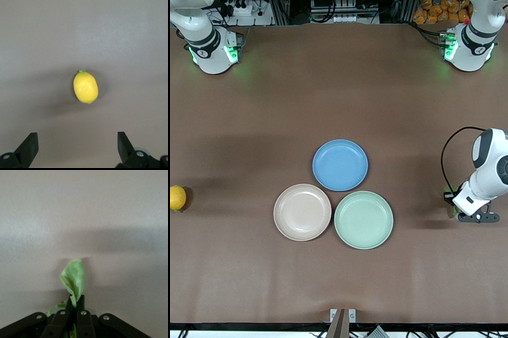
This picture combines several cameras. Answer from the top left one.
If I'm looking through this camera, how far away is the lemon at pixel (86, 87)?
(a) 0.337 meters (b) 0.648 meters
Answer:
a
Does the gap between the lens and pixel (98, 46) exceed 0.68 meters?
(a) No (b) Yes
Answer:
a
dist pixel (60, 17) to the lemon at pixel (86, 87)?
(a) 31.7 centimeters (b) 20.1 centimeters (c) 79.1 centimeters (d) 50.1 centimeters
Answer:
b
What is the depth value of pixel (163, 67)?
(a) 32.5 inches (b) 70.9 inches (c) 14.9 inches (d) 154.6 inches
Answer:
c
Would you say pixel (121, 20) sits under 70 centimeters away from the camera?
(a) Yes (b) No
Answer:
a
